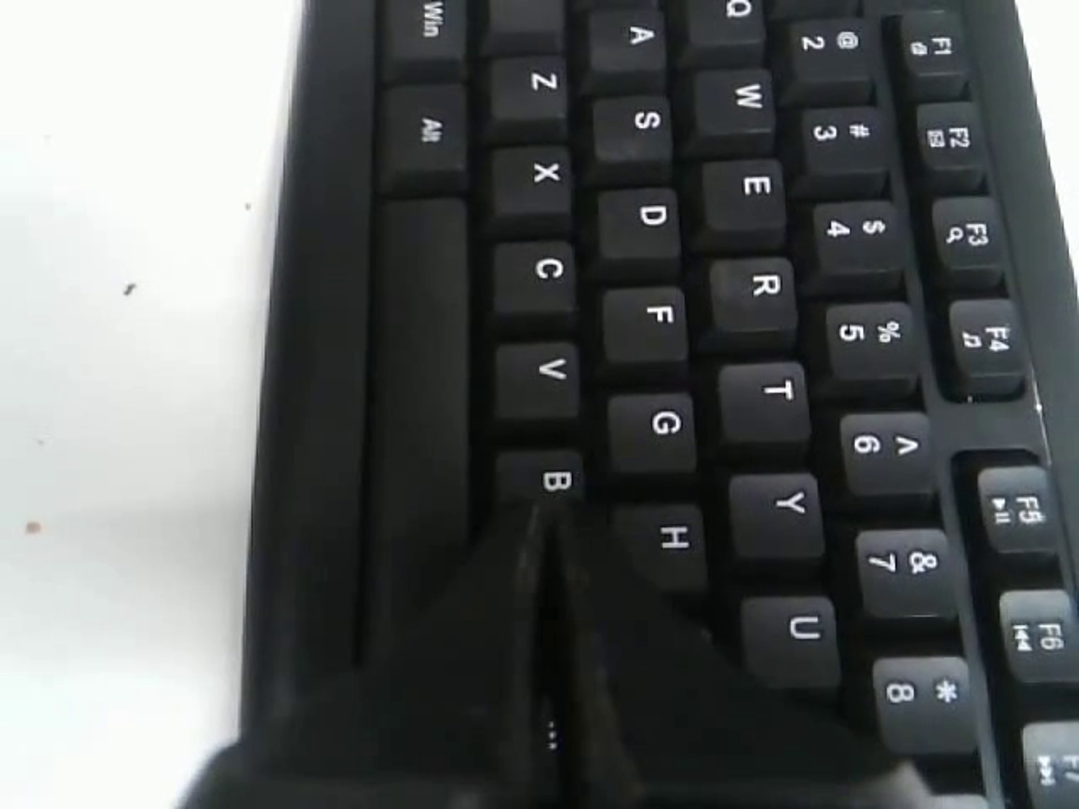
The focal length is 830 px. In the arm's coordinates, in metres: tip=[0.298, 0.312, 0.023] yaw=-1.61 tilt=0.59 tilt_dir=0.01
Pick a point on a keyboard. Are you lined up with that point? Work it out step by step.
Keyboard: pixel (710, 270)
Going straight down, the gripper lands at: (548, 599)
Offset right in the picture ≈ 0.028 m
Offset up in the picture ≈ 0.057 m
Picture right, in the arm's axes = (cos(yaw), sin(yaw)) = (cos(-1.61), sin(-1.61)) = (-0.039, -0.999)
Picture up, in the arm's axes = (-sin(yaw), cos(yaw)) = (0.999, -0.039)
Move = offset right · picture right + offset up · picture up = 0.028 · (-0.039, -0.999) + 0.057 · (0.999, -0.039) = (0.056, -0.030) m
Goal = tip + move = (0.298, 0.312) + (0.056, -0.030) = (0.354, 0.282) m
Distance to move = √(0.056² + (-0.030)²) = 0.064 m
Lined up (within 0.02 m)? 0.064 ≥ 0.02, so no
